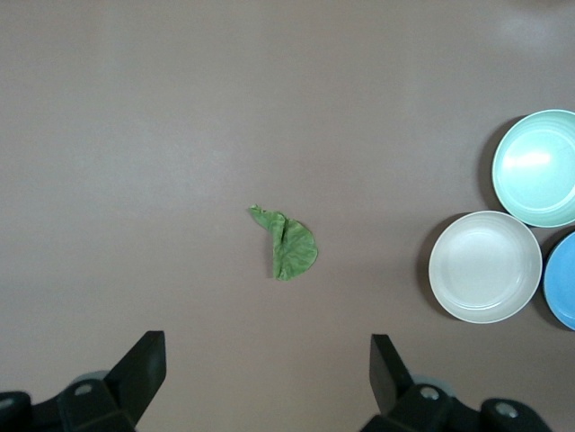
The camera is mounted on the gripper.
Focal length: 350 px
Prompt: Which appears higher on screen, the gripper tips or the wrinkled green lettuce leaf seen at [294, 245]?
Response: The wrinkled green lettuce leaf seen at [294, 245] is higher in the picture.

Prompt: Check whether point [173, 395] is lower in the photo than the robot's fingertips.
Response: Yes.

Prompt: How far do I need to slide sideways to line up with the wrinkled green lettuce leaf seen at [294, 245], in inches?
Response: The side offset from the fingertips to the wrinkled green lettuce leaf seen at [294, 245] works out to 0.6 in to the right.

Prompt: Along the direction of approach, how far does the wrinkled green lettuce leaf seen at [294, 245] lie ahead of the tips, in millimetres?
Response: Counting only the direction the gripper points, the wrinkled green lettuce leaf seen at [294, 245] is ahead of the jaw tips by 448 mm.

